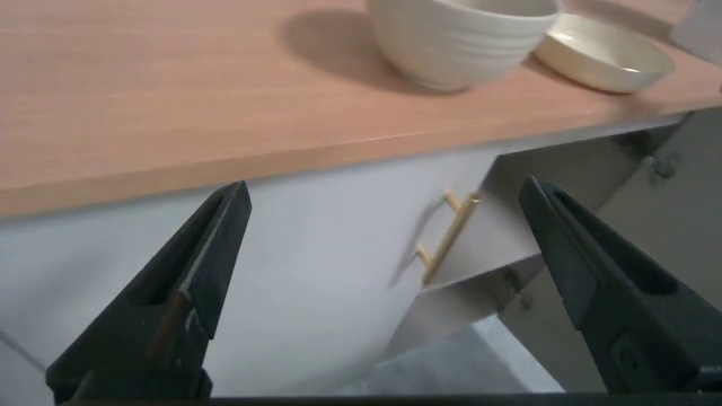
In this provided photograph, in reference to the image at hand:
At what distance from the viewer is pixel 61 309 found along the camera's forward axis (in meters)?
0.242

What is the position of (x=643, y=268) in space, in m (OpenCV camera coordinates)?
(0.066, 0.014, 0.084)

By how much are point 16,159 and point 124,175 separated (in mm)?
43

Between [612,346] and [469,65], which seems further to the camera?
[469,65]

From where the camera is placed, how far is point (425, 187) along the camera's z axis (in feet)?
1.104

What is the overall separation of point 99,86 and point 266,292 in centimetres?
21.6

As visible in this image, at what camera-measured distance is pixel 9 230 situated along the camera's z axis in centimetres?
18.3

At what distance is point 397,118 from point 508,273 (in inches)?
28.19

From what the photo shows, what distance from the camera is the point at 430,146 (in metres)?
0.260

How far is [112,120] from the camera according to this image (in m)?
0.190

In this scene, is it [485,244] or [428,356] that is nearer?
[485,244]

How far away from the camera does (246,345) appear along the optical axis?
0.419m

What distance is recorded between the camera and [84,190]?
0.167 m

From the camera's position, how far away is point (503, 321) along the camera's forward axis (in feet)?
2.972

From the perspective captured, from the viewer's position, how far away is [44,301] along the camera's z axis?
23.0 centimetres

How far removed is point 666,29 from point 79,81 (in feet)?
2.576

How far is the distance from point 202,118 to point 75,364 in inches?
6.63

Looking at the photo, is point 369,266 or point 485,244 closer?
point 369,266

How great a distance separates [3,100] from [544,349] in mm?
953

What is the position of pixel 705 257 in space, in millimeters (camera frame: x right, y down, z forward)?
(511, 75, 535)

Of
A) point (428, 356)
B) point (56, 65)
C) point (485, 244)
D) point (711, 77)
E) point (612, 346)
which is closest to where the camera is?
point (612, 346)

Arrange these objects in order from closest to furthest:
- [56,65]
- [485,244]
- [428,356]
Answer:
[56,65] < [485,244] < [428,356]

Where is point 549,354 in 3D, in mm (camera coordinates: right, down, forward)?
(426, 332, 816)
